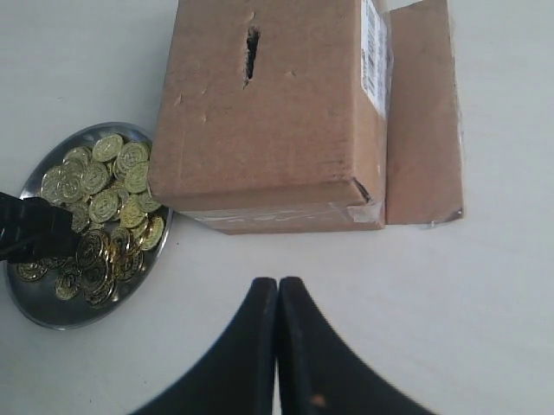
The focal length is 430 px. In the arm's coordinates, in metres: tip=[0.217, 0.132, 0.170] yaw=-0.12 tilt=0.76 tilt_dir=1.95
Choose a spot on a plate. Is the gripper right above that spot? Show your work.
Plate: pixel (35, 298)
Where the gripper would land: (388, 316)
Gap right in the image ≈ -0.328 m
Gap up in the image ≈ 0.013 m
Image right, in the arm's axes = (cos(yaw), sin(yaw)) = (cos(-0.12), sin(-0.12)) = (0.993, -0.120)
Image up, in the arm's axes = (-sin(yaw), cos(yaw)) = (0.120, 0.993)
Move = gap right × image right + gap up × image up = -0.328 × (0.993, -0.120) + 0.013 × (0.120, 0.993) = (-0.324, 0.052) m
Target = tip + move = (0.217, 0.132) + (-0.324, 0.052) = (-0.107, 0.184) m
Distance to move = √((-0.324)² + 0.052²) = 0.328 m
Lined up (within 0.02 m)? 0.328 ≥ 0.02, so no
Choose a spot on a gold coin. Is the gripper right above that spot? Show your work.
Gold coin: pixel (106, 149)
Where the gripper would land: (388, 316)
Gap right in the image ≈ -0.271 m
Gap up in the image ≈ 0.161 m
Image right, in the arm's axes = (cos(yaw), sin(yaw)) = (cos(-0.12), sin(-0.12)) = (0.993, -0.120)
Image up, in the arm's axes = (-sin(yaw), cos(yaw)) = (0.120, 0.993)
Move = gap right × image right + gap up × image up = -0.271 × (0.993, -0.120) + 0.161 × (0.120, 0.993) = (-0.250, 0.192) m
Target = tip + move = (0.217, 0.132) + (-0.250, 0.192) = (-0.033, 0.324) m
Distance to move = √((-0.250)² + 0.192²) = 0.315 m
Lined up (within 0.02 m)? 0.315 ≥ 0.02, so no
